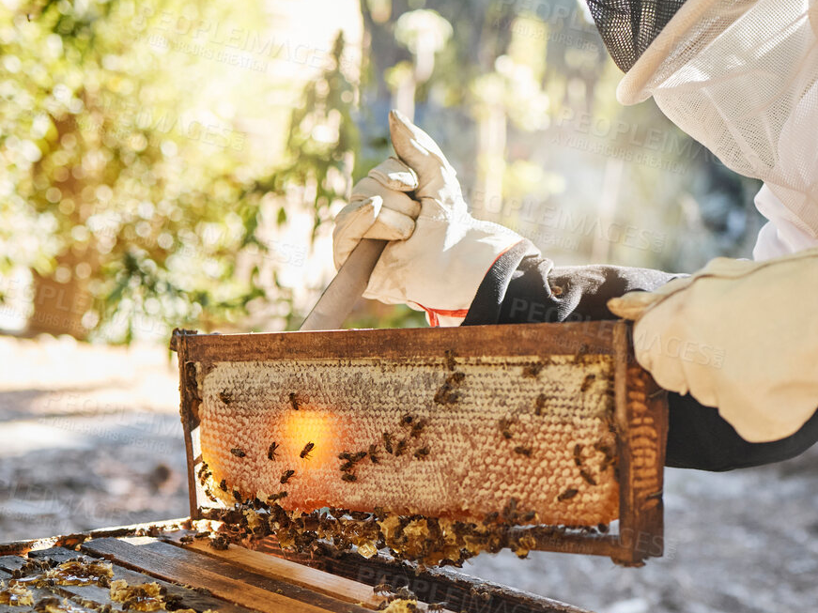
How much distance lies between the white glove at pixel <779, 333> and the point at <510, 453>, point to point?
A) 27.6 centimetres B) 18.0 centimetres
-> A) 27.6 centimetres
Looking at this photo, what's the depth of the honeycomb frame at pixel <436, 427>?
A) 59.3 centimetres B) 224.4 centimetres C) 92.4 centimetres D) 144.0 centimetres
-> D) 144.0 centimetres
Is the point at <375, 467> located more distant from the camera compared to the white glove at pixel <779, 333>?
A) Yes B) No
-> A) Yes
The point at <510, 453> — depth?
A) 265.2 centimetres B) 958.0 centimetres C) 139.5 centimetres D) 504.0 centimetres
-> C) 139.5 centimetres
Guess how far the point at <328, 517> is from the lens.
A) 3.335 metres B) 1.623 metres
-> B) 1.623 metres
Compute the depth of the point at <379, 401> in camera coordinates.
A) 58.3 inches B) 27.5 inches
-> A) 58.3 inches
